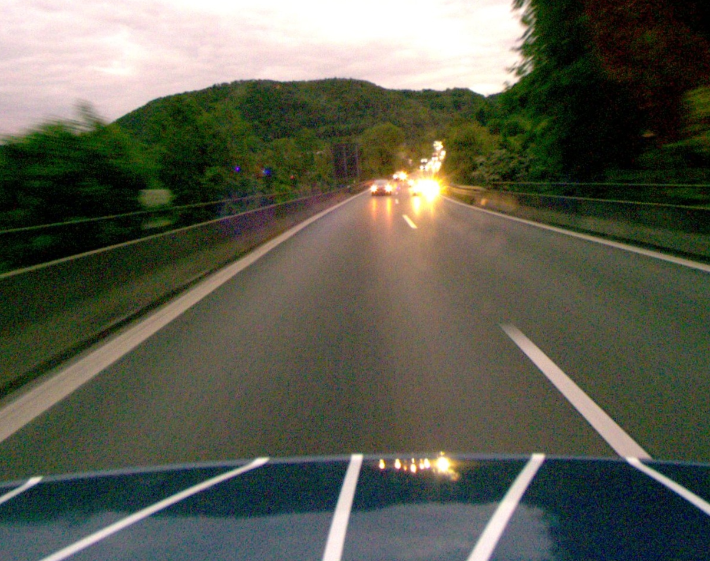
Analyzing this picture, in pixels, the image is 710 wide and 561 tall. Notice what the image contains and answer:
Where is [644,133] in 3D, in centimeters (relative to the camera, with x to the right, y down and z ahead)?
(1340, -677, 2398)

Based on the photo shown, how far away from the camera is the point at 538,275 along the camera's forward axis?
885 cm

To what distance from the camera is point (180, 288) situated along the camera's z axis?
7987mm

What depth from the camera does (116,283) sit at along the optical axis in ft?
20.9

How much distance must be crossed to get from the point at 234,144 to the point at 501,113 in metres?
39.9

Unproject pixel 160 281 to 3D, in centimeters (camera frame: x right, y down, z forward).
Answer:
(-271, 0, 758)

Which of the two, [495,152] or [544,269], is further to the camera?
[495,152]

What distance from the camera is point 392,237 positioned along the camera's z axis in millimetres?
15220

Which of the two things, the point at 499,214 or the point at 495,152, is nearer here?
the point at 499,214

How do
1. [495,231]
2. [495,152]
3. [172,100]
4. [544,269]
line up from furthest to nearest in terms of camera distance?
1. [172,100]
2. [495,152]
3. [495,231]
4. [544,269]

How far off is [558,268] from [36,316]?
776 cm

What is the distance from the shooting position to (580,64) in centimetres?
2062

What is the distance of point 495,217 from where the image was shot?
65.9 feet

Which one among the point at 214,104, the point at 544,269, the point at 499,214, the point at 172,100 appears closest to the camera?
the point at 544,269

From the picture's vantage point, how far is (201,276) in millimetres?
8975

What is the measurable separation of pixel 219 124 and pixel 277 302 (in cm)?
5860

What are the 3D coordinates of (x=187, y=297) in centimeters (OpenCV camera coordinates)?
(-249, 21, 811)

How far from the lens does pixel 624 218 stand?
458 inches

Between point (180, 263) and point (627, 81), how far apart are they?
2223cm

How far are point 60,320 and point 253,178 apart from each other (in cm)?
5216

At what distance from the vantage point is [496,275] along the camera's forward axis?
9.05 m

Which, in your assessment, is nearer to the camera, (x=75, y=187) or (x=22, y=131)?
(x=75, y=187)

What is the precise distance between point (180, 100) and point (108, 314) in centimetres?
6804
